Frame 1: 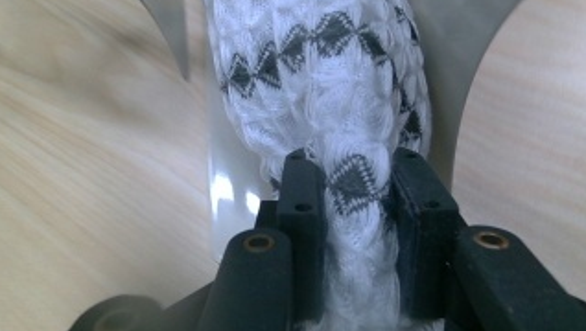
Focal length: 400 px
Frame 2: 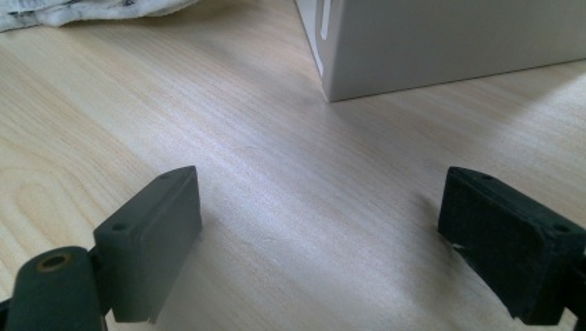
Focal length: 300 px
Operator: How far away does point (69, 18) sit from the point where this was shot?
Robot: 15.2 cm
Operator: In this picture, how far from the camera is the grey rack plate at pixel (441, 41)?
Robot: 11.4 cm
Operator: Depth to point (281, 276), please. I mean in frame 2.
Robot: 9.5 cm
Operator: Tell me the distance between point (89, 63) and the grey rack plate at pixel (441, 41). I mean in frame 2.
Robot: 15.5 cm
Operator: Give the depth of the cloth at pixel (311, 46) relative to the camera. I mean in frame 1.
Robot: 9.5 cm
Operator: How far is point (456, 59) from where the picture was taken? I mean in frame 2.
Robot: 12.3 cm
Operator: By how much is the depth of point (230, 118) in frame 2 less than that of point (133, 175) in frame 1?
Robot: 3.6 cm
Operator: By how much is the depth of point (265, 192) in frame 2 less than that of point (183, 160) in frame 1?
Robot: 5.4 cm
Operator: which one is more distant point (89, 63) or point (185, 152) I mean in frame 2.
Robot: point (89, 63)
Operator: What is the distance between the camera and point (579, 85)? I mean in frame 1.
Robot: 16.4 cm
